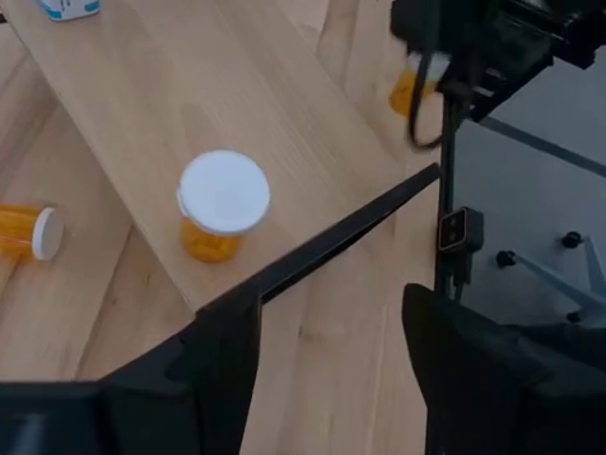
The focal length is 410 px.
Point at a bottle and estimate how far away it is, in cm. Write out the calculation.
Position in the image: (14, 230)
Endpoints: (4, 252), (12, 206)
Size in the image = sqrt((12 - 4)**2 + (252 - 206)**2) = 47 px
True size ~ 3.9 cm
Depth = focal length * true size / size in the image = 410 * 3.9 / 47 = 34.0 cm
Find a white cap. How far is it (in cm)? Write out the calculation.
Position in the image: (224, 193)
Endpoints: (177, 193), (269, 193)
Size in the image = 269 - 177 = 92 px
True size ~ 4.6 cm
Depth = focal length * true size / size in the image = 410 * 4.6 / 92 = 20.5 cm
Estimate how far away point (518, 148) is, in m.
1.814
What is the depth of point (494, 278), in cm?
152.4
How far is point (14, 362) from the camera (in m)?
0.332
